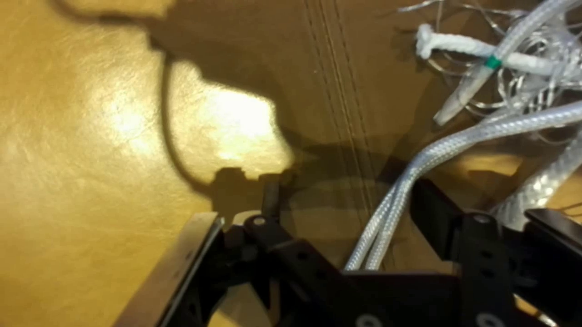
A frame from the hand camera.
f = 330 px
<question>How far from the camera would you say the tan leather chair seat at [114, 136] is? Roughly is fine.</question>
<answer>Roughly 6 in.</answer>
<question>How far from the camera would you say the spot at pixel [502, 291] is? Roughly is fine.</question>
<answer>Roughly 3 in.</answer>
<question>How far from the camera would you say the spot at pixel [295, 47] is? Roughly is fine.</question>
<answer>Roughly 6 in.</answer>
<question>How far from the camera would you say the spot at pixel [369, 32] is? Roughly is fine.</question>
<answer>Roughly 6 in.</answer>
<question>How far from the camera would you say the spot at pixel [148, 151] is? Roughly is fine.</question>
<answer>Roughly 6 in.</answer>
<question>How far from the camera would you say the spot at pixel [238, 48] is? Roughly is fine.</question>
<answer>Roughly 6 in.</answer>
